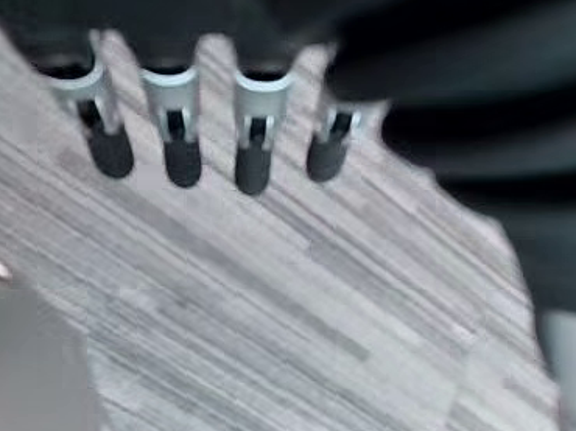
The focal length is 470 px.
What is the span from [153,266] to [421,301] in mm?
470

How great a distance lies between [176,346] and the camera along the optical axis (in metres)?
0.604

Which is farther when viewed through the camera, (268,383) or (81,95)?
(268,383)

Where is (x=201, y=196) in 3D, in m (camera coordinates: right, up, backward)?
(-0.131, 0.027, -0.702)

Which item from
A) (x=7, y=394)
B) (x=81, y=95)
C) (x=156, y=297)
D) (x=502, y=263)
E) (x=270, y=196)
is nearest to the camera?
(x=81, y=95)

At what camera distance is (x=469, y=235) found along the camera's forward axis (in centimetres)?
94.0

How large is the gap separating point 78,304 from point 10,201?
0.155 metres

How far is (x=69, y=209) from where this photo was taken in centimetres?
60.4

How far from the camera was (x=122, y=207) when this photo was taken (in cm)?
63.9

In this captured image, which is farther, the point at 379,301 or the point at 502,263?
the point at 502,263

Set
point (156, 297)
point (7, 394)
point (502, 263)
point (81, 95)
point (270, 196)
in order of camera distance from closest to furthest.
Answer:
1. point (81, 95)
2. point (7, 394)
3. point (156, 297)
4. point (270, 196)
5. point (502, 263)

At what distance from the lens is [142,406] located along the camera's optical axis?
0.557 m

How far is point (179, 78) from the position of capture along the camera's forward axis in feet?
0.477

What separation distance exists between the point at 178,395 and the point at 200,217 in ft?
0.844

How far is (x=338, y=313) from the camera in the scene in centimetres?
74.3

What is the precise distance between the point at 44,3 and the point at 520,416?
3.214 ft

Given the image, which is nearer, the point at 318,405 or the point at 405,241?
the point at 318,405

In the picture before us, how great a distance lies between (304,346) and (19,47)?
654 millimetres

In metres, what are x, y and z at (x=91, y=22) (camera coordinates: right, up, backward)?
(-0.036, 0.034, -0.088)

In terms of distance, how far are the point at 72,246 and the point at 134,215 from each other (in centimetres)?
9.4

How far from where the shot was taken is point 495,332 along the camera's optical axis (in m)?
0.888

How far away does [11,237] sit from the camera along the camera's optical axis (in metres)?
0.559

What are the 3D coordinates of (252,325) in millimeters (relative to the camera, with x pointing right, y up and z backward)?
(-52, -161, -666)
